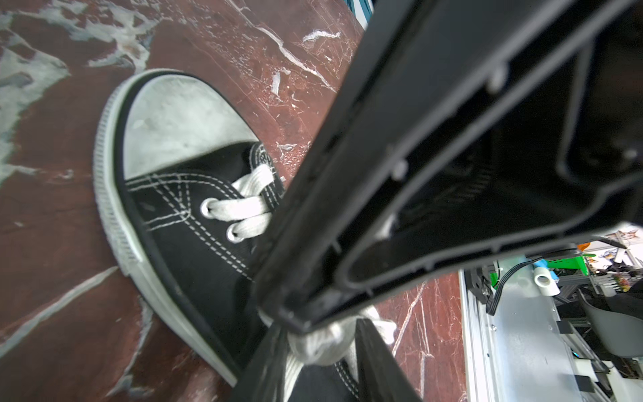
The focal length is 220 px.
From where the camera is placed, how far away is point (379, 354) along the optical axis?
0.236 feet

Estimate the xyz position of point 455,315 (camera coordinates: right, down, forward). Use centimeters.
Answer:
(18.1, 14.4, 30.1)

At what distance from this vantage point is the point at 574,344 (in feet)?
2.032

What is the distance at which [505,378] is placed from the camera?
0.322 m

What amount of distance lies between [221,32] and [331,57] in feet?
0.572

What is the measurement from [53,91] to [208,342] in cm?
14.3

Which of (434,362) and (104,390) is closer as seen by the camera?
(104,390)

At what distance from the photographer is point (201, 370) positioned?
0.376ft

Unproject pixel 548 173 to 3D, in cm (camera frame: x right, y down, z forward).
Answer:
(4.7, -0.5, 4.7)

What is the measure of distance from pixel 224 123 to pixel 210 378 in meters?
0.126

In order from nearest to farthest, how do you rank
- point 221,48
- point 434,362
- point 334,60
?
point 221,48, point 434,362, point 334,60

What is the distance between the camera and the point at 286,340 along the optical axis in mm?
93

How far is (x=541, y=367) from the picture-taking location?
42.5cm

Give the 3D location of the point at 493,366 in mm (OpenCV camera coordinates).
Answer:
(241, 218, 312)

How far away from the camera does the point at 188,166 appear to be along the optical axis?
0.352ft

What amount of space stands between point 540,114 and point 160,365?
0.159 metres

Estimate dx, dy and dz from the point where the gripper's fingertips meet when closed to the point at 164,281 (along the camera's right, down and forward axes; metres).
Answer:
(-0.068, -0.017, 0.003)

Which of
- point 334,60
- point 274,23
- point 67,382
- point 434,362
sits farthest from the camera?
point 334,60

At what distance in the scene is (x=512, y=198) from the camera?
0.054m

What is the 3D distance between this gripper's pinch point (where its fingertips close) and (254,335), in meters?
0.039

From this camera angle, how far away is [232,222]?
4.62 inches

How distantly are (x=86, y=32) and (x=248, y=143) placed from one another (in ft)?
0.385

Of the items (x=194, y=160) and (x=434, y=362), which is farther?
(x=434, y=362)

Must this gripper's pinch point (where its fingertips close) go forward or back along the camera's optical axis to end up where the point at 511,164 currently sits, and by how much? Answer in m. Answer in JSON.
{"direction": "back", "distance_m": 0.043}

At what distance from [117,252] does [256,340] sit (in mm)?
73

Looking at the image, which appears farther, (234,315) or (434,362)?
(434,362)

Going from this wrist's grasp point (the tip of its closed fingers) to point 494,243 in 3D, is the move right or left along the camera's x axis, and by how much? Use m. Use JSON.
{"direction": "right", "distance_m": 0.036}
